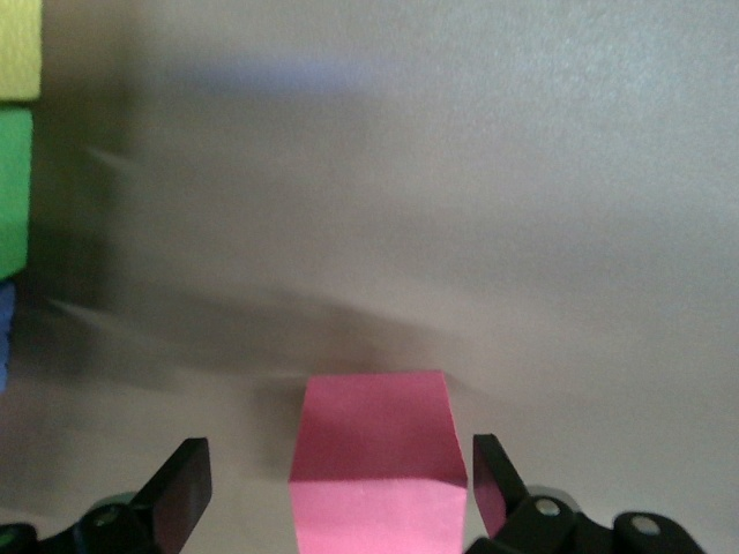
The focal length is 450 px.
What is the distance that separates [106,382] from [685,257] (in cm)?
24.7

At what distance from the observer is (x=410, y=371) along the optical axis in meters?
0.195

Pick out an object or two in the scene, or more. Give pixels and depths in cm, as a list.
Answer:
- crimson block (375,463): 15.6 cm
- yellow block (20,46): 13.7 cm
- green block (15,186): 15.4 cm

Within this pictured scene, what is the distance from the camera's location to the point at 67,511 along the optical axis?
0.228m

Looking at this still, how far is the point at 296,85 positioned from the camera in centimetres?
14.7

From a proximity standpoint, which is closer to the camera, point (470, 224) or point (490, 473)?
point (490, 473)

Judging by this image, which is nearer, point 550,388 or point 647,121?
point 647,121

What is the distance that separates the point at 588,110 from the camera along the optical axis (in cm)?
15.1

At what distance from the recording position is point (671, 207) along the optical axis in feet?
0.543

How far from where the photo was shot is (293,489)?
150mm

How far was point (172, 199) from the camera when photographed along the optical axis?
162mm

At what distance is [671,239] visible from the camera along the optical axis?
17.1 cm

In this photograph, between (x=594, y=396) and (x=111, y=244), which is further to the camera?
(x=594, y=396)

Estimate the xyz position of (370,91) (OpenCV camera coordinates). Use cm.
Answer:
(-0.1, -6.2, 14.8)

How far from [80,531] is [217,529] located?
0.159m

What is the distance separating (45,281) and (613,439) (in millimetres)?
259

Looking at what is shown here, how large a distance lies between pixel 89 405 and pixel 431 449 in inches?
6.08

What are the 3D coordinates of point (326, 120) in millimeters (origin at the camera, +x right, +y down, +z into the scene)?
(-16, -54, 151)
